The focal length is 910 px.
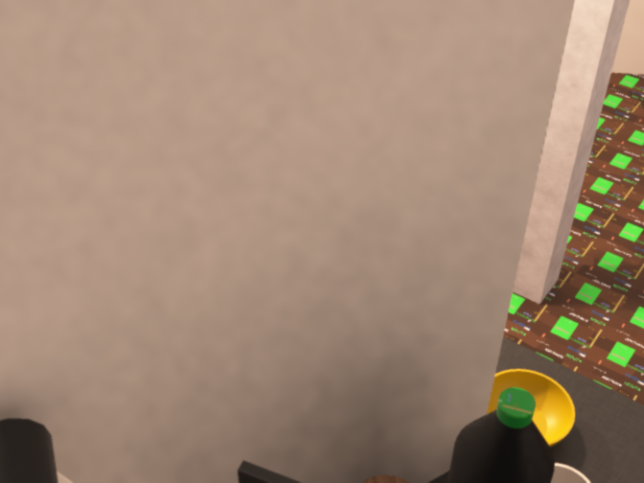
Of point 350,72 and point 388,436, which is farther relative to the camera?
point 388,436

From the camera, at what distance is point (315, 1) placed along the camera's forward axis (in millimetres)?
555

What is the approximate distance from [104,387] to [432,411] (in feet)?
1.347

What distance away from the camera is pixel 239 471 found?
1.818 feet

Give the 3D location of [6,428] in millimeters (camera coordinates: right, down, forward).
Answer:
(-204, 121, 580)

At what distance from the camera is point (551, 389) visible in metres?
1.124

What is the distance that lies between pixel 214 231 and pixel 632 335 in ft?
6.831

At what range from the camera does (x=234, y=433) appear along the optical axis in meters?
0.784

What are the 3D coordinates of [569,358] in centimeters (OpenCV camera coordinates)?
(65.3, 30.9, 241.7)

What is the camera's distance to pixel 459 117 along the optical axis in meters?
0.694

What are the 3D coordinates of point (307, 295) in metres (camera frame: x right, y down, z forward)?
(-0.012, 0.043, 0.724)

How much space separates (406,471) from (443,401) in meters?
0.107

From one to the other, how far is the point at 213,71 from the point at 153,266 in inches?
5.77

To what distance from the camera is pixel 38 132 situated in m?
0.504

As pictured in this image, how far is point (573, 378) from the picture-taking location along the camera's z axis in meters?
1.170

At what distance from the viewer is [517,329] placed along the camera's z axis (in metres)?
2.493

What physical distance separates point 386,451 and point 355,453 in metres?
0.049

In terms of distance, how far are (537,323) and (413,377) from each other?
5.563 ft

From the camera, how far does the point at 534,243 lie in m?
2.444
